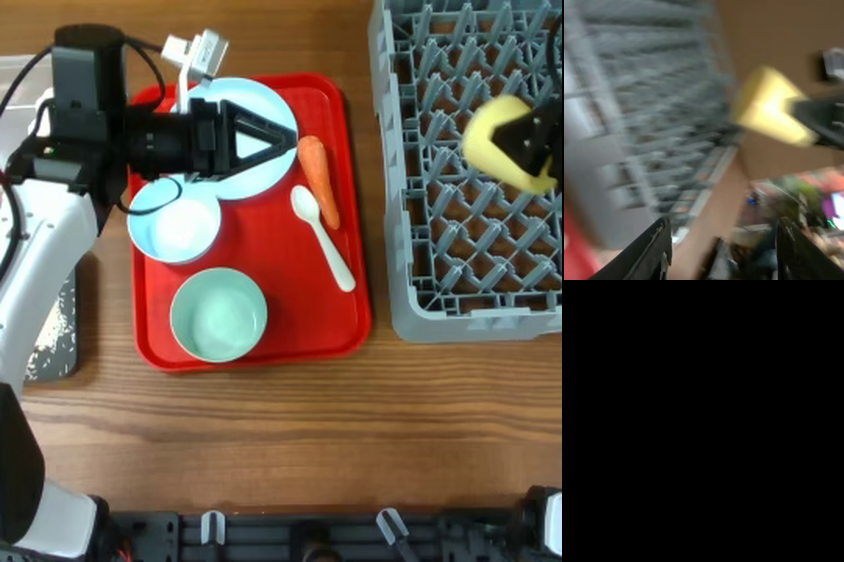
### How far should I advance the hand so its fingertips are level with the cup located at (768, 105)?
17.7 centimetres

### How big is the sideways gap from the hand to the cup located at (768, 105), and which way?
right by 4.4 centimetres

